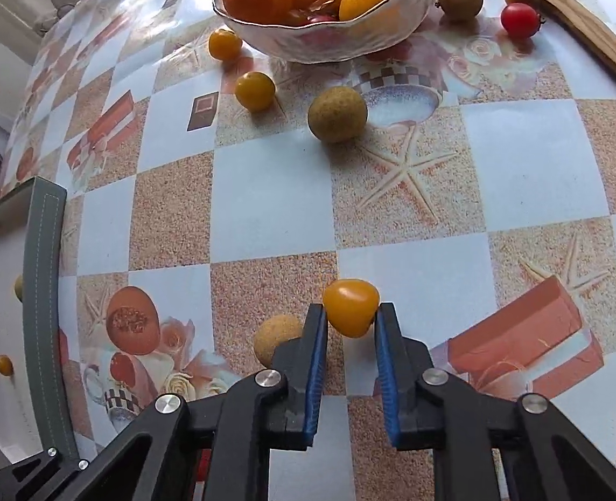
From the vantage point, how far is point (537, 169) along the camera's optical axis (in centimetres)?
12.0

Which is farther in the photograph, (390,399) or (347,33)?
(347,33)

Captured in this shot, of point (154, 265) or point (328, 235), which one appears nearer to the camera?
point (328, 235)

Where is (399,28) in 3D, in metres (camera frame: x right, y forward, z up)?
(0.040, 0.124, 0.102)

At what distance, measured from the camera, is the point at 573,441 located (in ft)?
0.148

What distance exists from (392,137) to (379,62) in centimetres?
4.8

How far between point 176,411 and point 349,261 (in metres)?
0.095

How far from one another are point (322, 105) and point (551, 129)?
0.361 feet

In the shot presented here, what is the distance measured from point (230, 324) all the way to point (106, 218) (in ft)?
0.413

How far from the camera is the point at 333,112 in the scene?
0.432 feet

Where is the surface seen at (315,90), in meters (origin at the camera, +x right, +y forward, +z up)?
(0.002, 0.162, 0.085)

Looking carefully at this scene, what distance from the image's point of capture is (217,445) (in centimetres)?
5.9

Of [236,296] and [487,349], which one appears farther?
[236,296]

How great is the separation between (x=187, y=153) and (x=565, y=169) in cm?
20.3

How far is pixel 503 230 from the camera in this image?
0.122 m

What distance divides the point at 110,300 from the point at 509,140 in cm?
24.6

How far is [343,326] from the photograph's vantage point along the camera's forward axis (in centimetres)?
11.7

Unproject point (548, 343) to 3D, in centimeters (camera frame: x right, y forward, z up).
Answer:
(9.9, 10.8, -4.1)

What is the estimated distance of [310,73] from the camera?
16.5cm

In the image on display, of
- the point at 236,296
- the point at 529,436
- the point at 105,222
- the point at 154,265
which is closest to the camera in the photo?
the point at 529,436

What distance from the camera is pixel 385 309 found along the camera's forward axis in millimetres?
113

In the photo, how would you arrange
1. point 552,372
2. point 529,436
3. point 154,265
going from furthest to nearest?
point 154,265, point 552,372, point 529,436

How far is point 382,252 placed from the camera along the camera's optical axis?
0.138 meters
